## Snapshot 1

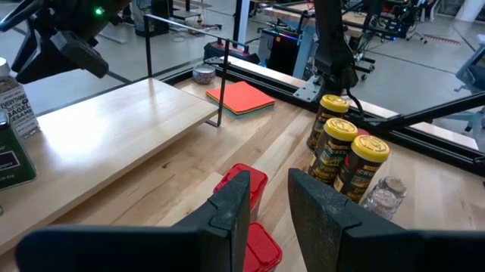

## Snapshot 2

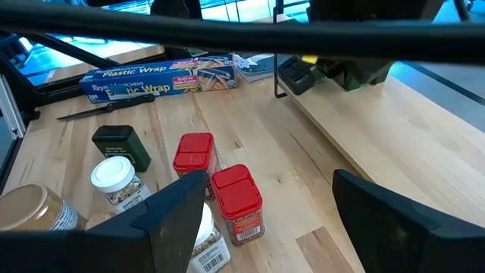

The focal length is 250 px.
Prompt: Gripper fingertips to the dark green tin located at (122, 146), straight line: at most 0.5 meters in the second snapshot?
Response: Yep

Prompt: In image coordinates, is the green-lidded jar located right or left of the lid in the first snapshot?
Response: Left

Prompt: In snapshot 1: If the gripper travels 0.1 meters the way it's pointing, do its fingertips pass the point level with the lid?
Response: Nope

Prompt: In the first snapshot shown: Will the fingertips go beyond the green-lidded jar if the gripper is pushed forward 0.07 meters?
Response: Nope

